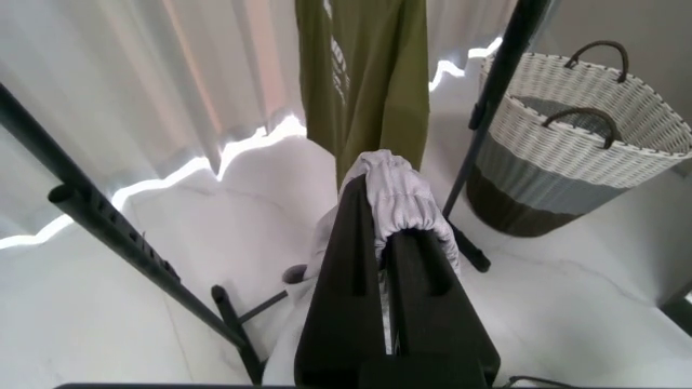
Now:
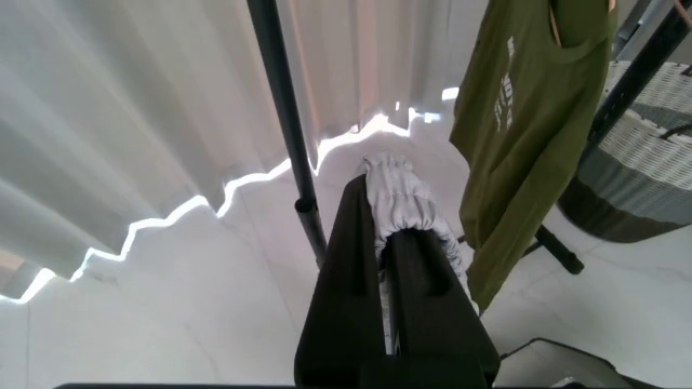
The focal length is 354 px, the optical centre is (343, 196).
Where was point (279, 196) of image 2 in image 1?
[178, 205]
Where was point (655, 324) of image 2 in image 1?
[558, 317]
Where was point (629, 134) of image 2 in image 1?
[516, 123]
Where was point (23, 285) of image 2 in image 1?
out of view
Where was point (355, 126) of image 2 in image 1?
[262, 129]
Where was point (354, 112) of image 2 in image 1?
[258, 114]
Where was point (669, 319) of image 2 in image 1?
[570, 311]
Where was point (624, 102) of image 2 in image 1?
[500, 86]
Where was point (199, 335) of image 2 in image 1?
[63, 372]
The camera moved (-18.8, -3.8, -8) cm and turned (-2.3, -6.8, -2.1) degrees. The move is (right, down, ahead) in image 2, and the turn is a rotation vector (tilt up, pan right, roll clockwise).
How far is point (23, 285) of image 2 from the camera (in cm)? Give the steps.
In image 1: out of view, so can't triangulate
Estimated depth ≈ 122.4 cm
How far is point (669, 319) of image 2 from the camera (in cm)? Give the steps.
In image 1: (570, 311)
Lens distortion: small
Corrected for the turn = (570, 311) rotated by (2.3, 6.8, 2.1) degrees = (626, 315)
Parallax in x = 626 - 669 = -43 px
Pixels from centre = 626 - 343 = 283 px
Depth = (focal length · move right - pixels from centre · move ahead) / parallax = (354 · (-18.8) - 283 · (-8)) / (-43) = (-6655.2 - (-2264)) / (-43) = -4391.2 / (-43) = 102.1 cm
